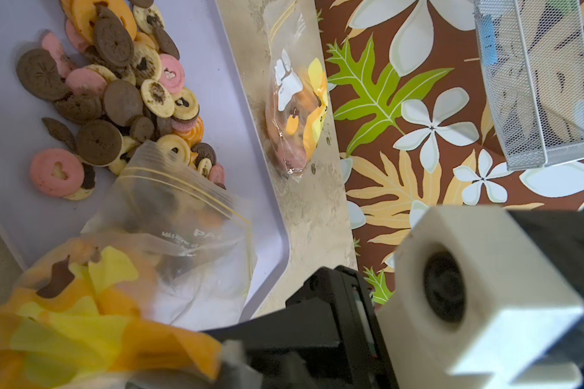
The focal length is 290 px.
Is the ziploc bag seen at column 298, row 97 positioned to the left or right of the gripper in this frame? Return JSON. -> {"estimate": "right"}
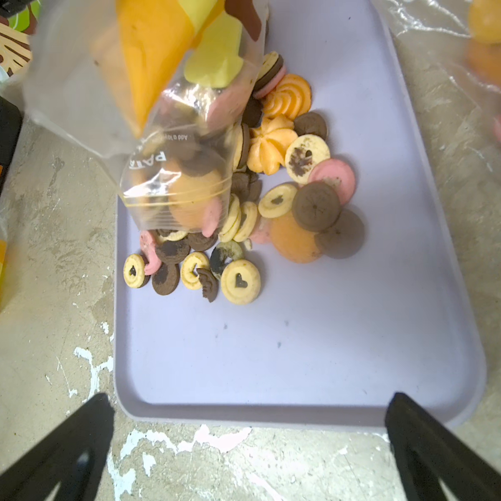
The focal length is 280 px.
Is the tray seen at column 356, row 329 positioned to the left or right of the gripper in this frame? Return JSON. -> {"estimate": "right"}
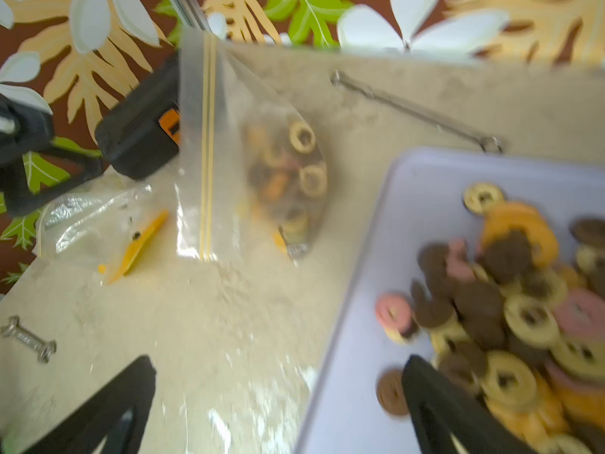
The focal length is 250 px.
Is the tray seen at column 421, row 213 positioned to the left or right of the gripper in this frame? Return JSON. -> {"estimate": "right"}
